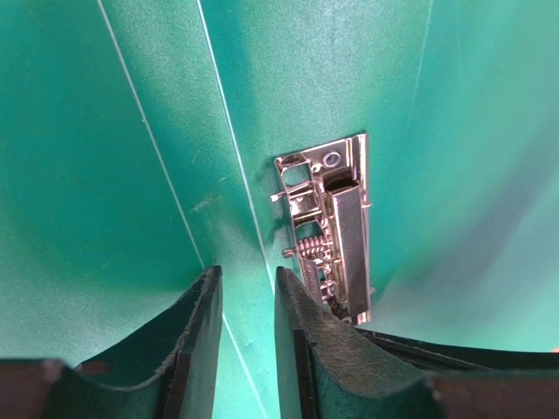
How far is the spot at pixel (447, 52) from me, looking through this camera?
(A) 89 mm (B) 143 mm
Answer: (B) 143 mm
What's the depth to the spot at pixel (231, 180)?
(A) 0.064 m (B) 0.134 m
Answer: (B) 0.134 m
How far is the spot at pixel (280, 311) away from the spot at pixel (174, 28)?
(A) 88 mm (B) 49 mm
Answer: (A) 88 mm
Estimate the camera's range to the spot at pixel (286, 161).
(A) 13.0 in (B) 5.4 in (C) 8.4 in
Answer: (B) 5.4 in
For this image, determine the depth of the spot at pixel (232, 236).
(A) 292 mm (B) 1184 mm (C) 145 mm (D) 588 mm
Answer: (C) 145 mm
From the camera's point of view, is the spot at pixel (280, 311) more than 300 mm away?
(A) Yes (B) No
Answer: (B) No
